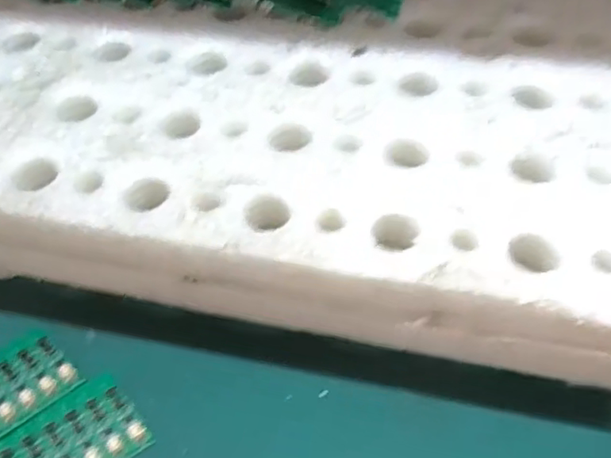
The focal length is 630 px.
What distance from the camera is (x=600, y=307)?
31.0 cm

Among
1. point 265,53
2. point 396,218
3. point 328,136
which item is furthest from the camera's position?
point 265,53

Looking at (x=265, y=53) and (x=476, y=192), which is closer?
(x=476, y=192)

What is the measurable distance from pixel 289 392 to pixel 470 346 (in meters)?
0.122

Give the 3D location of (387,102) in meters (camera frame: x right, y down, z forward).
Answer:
(0.051, -0.079, 0.402)

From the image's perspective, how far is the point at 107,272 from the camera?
37.5 centimetres

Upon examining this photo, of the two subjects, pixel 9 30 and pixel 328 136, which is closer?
pixel 328 136

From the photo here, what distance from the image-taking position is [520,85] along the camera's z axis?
407mm

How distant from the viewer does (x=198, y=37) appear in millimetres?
454

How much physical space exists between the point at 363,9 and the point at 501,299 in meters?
0.244

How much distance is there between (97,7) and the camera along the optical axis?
0.473m

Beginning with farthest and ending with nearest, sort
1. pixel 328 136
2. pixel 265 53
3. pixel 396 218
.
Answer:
pixel 265 53 > pixel 328 136 > pixel 396 218

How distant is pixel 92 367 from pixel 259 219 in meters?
0.166

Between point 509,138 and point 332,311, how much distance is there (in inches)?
5.82

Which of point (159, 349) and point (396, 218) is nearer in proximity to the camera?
point (396, 218)

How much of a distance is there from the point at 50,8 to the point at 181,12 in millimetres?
102

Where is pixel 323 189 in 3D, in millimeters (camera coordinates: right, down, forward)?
(9, -22, 358)

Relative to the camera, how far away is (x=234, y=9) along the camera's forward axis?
46.5 centimetres

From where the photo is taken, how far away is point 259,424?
0.397 meters

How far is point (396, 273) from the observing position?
32.0 cm

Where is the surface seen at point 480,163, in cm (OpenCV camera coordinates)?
(10.0, -3.7, 37.0)

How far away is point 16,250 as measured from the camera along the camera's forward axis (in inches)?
14.89

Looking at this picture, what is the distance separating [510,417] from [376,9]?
29.0 cm
